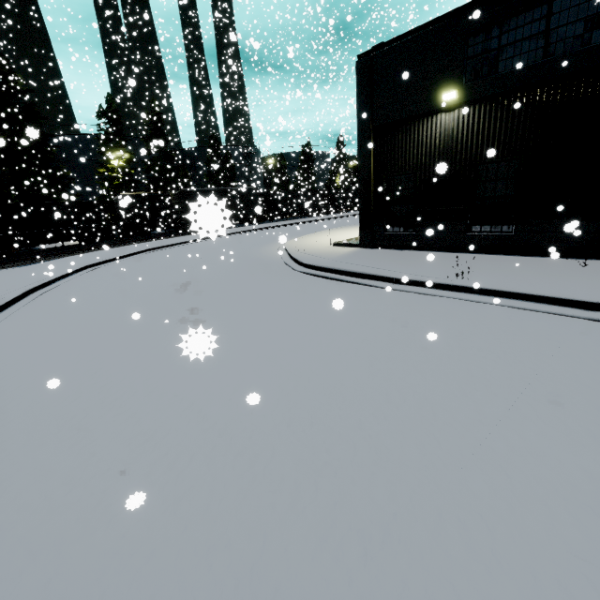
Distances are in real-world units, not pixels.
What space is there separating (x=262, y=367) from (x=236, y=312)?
3078mm

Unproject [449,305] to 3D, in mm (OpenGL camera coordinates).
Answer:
(3588, -124, -7199)

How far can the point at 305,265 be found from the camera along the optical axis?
12.2 metres

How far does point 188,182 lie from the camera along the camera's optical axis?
4631cm

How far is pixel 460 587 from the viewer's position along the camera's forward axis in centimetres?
207

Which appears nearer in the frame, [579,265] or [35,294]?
[579,265]

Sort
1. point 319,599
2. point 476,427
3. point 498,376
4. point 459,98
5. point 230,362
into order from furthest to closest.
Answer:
1. point 459,98
2. point 230,362
3. point 498,376
4. point 476,427
5. point 319,599

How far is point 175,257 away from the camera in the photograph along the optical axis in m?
19.2

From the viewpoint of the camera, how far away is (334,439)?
3.45 metres

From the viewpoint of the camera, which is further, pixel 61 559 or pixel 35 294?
pixel 35 294

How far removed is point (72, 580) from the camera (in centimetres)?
230

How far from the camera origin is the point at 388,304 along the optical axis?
7.59 m

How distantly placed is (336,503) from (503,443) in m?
1.93

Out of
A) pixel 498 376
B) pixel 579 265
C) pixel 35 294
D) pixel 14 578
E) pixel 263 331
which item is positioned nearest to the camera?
pixel 14 578

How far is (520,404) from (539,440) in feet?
2.04

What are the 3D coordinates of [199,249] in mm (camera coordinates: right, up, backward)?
(-7396, 3681, -22016)

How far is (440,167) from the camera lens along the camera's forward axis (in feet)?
10.6

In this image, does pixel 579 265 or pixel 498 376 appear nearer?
pixel 498 376

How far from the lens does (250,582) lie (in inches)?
86.2

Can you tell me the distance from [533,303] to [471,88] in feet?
26.3

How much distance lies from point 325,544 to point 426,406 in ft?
6.88

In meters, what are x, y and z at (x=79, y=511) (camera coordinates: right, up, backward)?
(-2.10, -2.01, -2.85)

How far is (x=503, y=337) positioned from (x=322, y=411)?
378 cm
